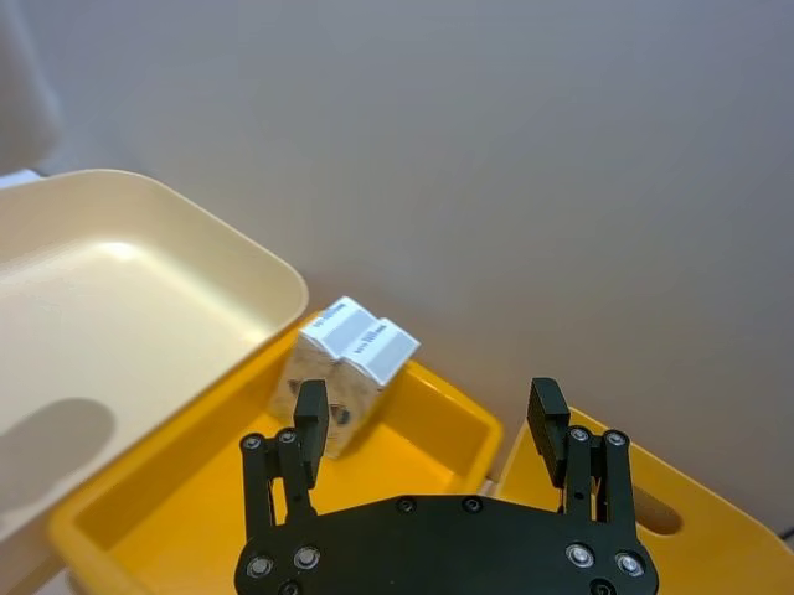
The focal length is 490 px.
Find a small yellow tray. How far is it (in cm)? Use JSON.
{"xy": [710, 548], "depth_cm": 34.8}
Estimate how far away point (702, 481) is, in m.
0.342
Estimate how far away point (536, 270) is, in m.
0.330
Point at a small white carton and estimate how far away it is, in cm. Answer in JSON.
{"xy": [374, 360], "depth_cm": 33.8}
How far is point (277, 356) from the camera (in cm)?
35.5
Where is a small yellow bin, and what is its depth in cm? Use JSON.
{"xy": [153, 526], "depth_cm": 30.4}
